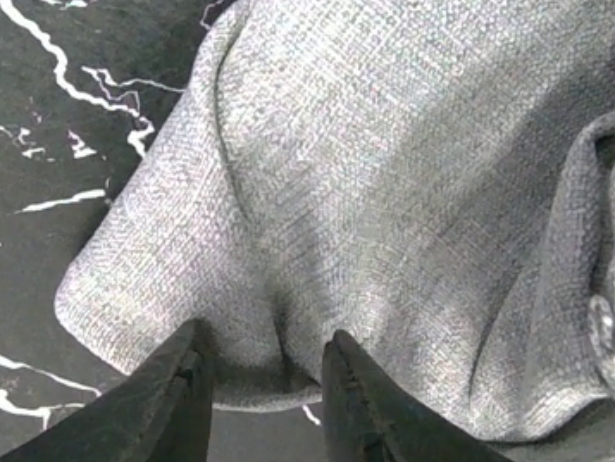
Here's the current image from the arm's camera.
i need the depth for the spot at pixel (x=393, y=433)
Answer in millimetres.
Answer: ~91mm
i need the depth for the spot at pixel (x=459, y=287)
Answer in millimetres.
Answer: ~151mm
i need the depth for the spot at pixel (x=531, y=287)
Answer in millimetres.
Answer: ~140mm
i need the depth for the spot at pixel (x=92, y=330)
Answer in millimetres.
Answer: ~157mm
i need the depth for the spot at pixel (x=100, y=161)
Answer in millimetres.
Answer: ~147mm
